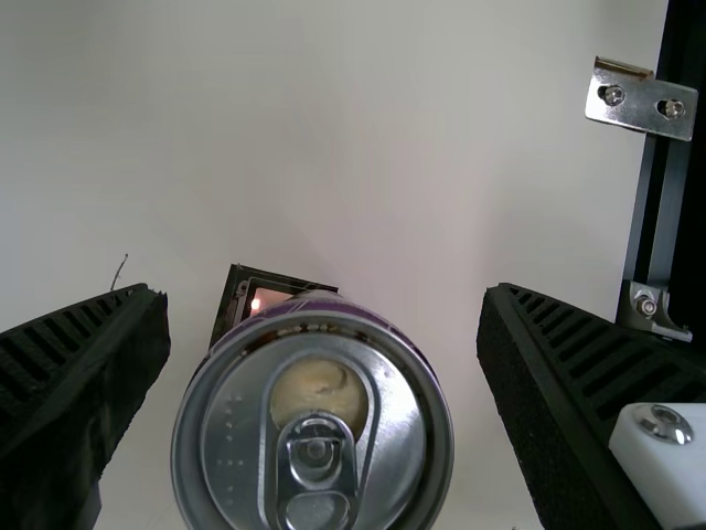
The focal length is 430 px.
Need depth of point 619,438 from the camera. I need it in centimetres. Close to 6.5 centimetres.
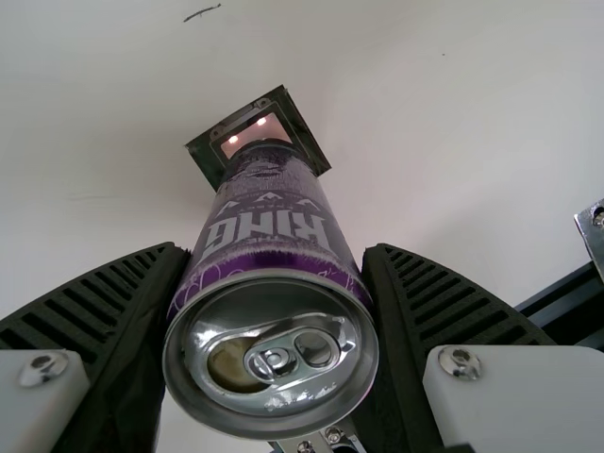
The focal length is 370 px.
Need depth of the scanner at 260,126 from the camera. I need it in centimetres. Close to 22.5 centimetres.
